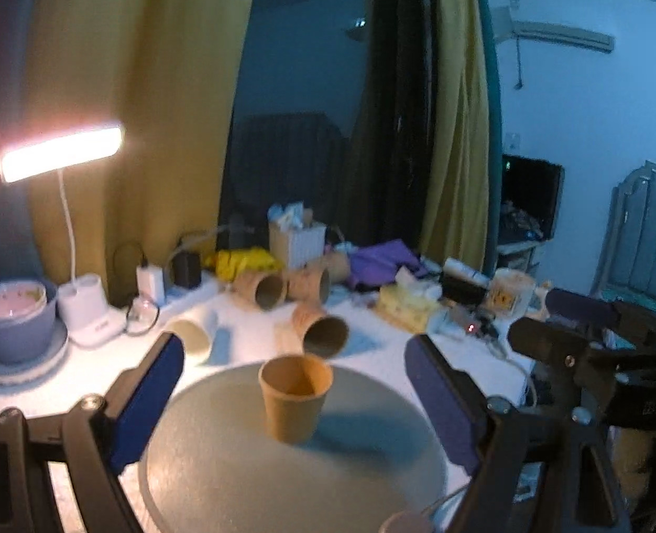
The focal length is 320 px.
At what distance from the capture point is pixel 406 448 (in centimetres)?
30.1

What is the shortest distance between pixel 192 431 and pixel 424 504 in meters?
0.246

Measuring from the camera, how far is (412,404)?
0.370 metres

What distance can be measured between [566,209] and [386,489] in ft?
6.584

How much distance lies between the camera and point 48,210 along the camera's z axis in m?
0.324

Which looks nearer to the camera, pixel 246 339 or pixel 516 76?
pixel 246 339

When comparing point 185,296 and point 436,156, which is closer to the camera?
point 185,296

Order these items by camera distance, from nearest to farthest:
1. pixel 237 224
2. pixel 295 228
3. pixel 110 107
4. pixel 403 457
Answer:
pixel 403 457 → pixel 110 107 → pixel 295 228 → pixel 237 224

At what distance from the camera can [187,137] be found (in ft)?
1.535

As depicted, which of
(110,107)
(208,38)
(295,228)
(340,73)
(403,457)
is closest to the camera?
(403,457)

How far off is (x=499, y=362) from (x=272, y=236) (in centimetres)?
51.6

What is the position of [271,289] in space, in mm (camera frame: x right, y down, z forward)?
(-105, 42, 591)

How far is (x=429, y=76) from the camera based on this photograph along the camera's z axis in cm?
107.3

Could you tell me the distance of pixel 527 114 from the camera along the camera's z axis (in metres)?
1.638

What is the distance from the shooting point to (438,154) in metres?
1.126

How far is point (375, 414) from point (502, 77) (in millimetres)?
2280

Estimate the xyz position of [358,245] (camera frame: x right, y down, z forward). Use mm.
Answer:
(132, -92, 1380)

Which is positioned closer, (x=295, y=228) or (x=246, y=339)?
(x=246, y=339)

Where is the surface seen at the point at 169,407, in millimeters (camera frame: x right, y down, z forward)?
(-176, 164, 310)

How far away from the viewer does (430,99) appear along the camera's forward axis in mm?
1097

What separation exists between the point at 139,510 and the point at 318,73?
1.153 metres

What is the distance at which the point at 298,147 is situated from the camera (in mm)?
958

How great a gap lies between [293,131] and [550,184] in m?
1.488
